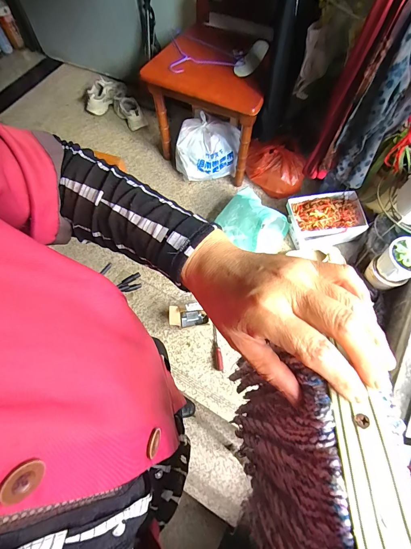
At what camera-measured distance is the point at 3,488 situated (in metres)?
0.131

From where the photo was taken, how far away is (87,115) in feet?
5.306

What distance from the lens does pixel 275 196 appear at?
133.0cm

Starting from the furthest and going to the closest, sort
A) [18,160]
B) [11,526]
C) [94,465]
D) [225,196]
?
1. [225,196]
2. [18,160]
3. [94,465]
4. [11,526]

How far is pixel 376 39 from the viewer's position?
691mm

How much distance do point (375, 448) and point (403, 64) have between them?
2.888 feet

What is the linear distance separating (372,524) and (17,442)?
0.186 m

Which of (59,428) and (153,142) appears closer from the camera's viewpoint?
(59,428)

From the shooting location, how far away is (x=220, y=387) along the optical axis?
103.3cm

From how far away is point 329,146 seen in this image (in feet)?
3.059

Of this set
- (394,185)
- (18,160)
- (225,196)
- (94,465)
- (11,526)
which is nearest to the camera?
(11,526)

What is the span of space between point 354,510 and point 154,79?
1311 mm

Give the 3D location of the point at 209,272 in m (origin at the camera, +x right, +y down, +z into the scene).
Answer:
(0.003, -0.001, 0.224)

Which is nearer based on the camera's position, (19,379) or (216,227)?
(19,379)

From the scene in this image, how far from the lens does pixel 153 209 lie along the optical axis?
255mm

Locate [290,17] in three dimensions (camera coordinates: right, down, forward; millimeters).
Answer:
(237, -716, 837)

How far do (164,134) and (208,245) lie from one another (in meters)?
1.278

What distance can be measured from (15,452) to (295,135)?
4.252 ft

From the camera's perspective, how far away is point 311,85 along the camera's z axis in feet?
3.526

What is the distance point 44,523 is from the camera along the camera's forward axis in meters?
0.147

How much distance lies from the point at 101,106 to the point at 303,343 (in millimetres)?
1770

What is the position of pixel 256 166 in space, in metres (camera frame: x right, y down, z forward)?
(0.213, -0.447, 1.238)

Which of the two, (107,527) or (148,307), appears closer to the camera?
(107,527)
